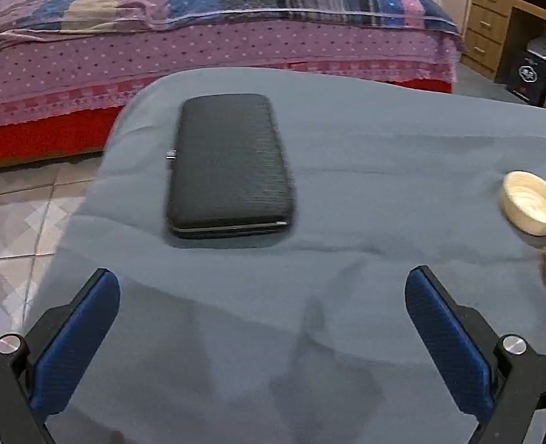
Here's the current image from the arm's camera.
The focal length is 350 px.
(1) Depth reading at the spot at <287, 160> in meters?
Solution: 0.266 m
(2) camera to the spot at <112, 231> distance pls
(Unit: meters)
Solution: 0.211 m
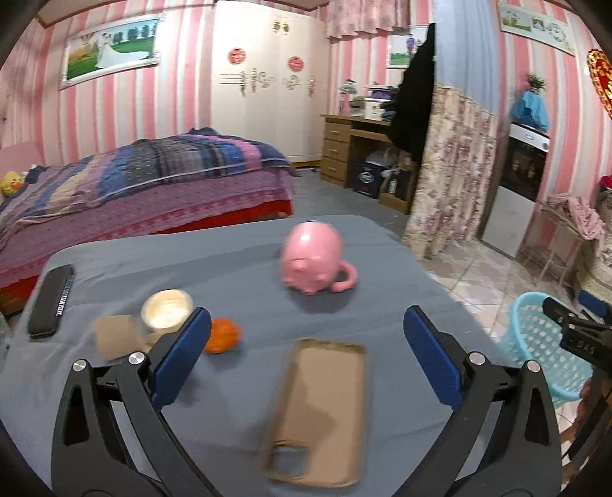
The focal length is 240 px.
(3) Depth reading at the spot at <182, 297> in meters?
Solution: 0.255 m
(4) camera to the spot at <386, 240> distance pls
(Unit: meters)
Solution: 0.423 m
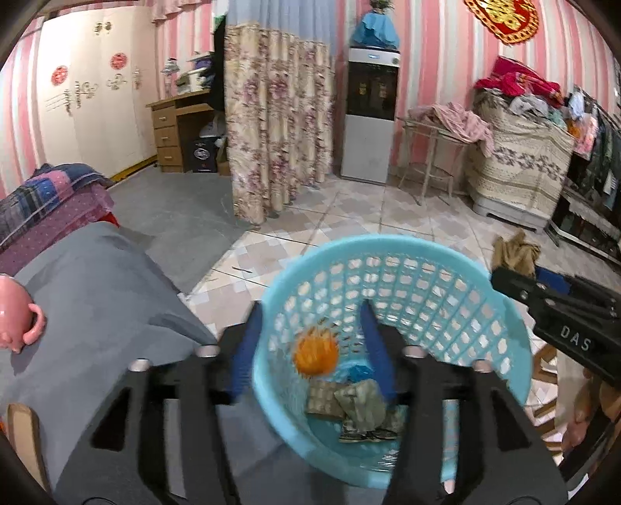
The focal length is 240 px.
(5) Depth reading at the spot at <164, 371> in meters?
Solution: 0.065 m
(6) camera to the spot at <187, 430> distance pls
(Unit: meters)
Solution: 0.042 m
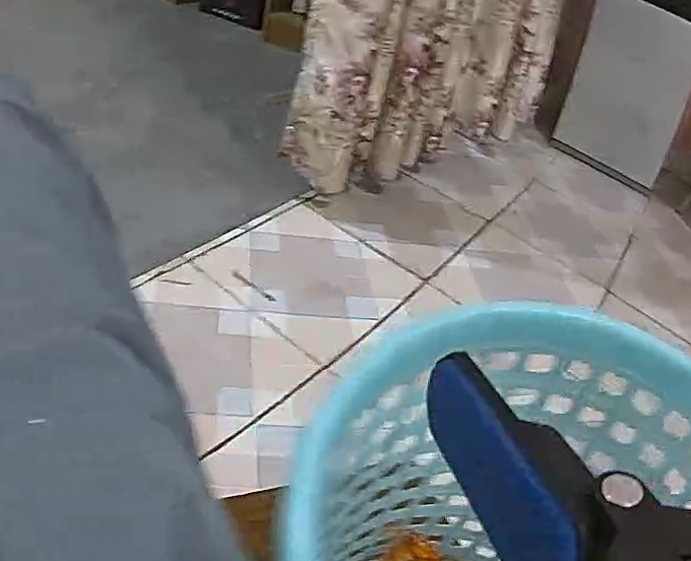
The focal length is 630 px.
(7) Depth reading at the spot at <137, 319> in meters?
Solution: 0.288 m
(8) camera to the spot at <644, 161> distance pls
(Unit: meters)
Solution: 1.641 m
